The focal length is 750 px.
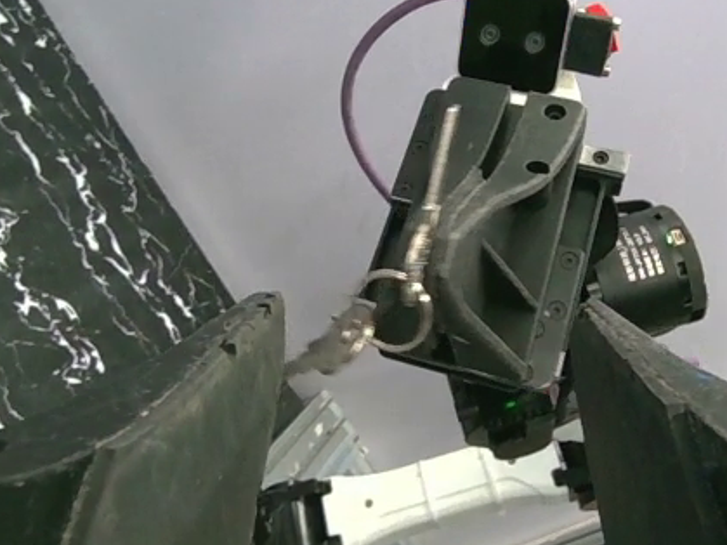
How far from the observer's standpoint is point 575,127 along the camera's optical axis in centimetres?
25.1

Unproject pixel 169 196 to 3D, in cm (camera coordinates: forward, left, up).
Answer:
(90.8, 22.6, 9.0)

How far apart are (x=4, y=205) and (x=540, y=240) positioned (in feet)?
1.993

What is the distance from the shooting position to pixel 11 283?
681 mm

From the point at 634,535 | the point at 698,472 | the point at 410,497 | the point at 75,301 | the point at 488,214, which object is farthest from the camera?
the point at 75,301

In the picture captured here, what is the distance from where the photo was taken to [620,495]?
10.2 centimetres

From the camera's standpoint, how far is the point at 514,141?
0.801ft

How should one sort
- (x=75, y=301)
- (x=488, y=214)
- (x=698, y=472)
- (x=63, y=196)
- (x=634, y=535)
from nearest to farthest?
1. (x=698, y=472)
2. (x=634, y=535)
3. (x=488, y=214)
4. (x=75, y=301)
5. (x=63, y=196)

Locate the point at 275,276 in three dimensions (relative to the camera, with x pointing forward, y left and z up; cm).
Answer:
(91.9, 10.3, -0.4)

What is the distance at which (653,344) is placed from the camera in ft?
0.367

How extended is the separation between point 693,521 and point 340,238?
0.800 m

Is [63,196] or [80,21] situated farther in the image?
[80,21]

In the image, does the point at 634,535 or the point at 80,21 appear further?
the point at 80,21

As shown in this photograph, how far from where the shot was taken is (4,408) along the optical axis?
62.3 cm

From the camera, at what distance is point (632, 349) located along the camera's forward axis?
10.8 cm

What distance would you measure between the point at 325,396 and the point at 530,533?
0.977 feet

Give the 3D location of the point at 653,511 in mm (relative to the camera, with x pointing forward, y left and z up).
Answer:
(87, -34, -28)

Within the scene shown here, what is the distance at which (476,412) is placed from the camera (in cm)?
37.6

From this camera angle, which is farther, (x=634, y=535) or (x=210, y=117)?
(x=210, y=117)

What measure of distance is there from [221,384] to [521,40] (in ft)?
0.735

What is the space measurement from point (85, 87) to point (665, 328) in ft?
2.469

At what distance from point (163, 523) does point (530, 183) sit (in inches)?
6.58

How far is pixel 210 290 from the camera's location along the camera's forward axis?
34.81 inches
